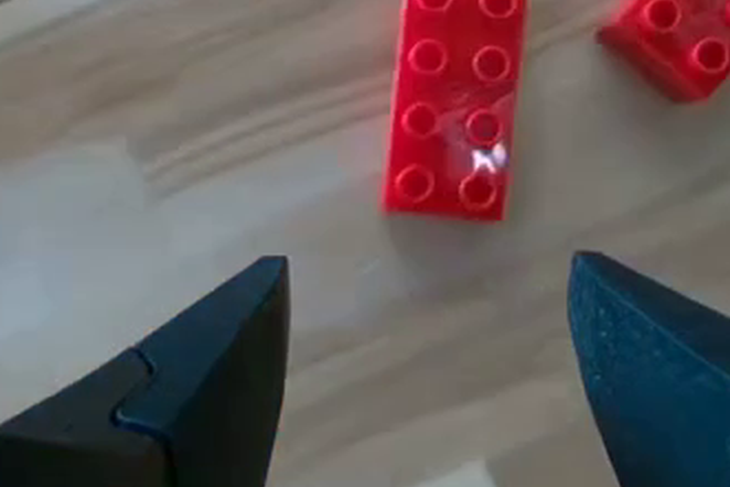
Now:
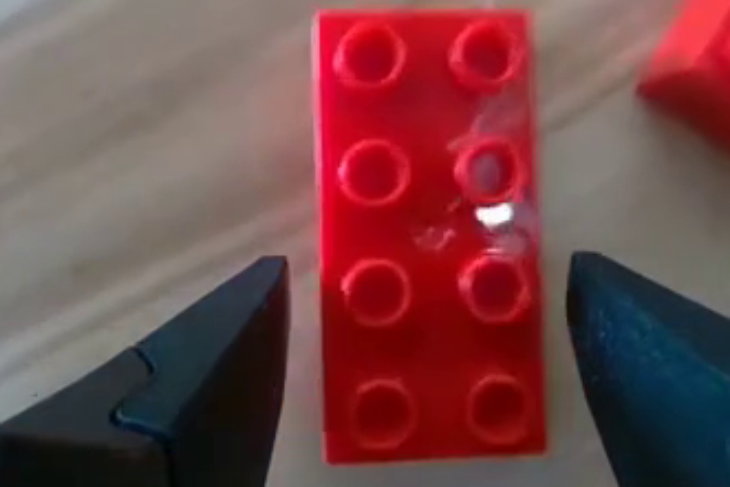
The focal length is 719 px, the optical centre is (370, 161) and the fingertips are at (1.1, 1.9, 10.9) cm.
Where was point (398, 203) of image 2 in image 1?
[438, 75]
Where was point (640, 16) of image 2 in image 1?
out of view
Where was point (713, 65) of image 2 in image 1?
[630, 23]
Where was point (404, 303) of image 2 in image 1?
[434, 128]
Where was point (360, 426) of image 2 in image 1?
[403, 188]
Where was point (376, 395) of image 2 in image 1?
[413, 174]
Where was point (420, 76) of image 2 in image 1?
[460, 7]
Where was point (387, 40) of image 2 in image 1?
out of view
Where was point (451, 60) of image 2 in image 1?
[479, 1]
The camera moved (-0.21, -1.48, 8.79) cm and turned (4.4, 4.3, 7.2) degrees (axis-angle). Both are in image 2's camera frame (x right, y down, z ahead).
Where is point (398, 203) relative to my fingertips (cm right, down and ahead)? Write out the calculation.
Same point in image 1: (438, 75)
Lens distortion: small
Without the rotation = (438, 75) rotated by (-4.4, -4.3, -7.2) degrees = (376, 126)
Parallax in y = 126 - 203 = -77 px
Pixels from centre = 126 - 161 = -35 px
Depth = (focal length * move down - pixels from centre * move ahead) / parallax = (719 * (-1.48) - (-35) * 8.79) / (-77) = (-1064.12 - (-307.65)) / (-77) = -756.47 / (-77) = 9.8 cm
Right of the camera = (x - centre x) * depth / focal length = (398 - 370) * 9.8 / 719 = 0.4 cm
Down from the camera = (y - centre y) * depth / focal length = (203 - 161) * 9.8 / 719 = 0.6 cm
Offset = (right, down, depth) - fingertips = (0.4, 0.6, 9.8) - (1.1, 1.9, 10.9) = (-0.7, -1.3, -1.1) cm
Between the fingers? maybe
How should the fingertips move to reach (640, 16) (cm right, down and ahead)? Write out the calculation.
Same point in image 1: out of view, so can't triangulate
Depth ≈ 12.8 cm
Right of the camera = (x - centre x) * depth / focal length = (640 - 370) * 12.8 / 719 = 4.8 cm
Down from the camera = (y - centre y) * depth / focal length = (16 - 161) * 12.8 / 719 = -2.6 cm
Offset = (right, down, depth) - fingertips = (4.8, -2.6, 12.8) - (1.1, 1.9, 10.9) = (3.7, -4.5, 1.9) cm
Between the fingers? no
